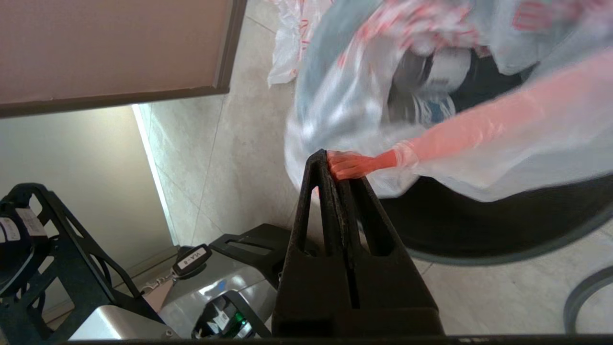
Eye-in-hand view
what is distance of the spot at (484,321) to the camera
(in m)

0.548 m.

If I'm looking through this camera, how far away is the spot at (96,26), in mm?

Maybe 499 mm.

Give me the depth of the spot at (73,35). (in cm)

Estimated at 48.5 cm.

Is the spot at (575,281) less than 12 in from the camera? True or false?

False

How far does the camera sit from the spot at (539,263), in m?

The spot at (539,263) sits about 0.473 m away.

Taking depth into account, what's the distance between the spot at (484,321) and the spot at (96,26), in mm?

Somewhere around 831 mm.

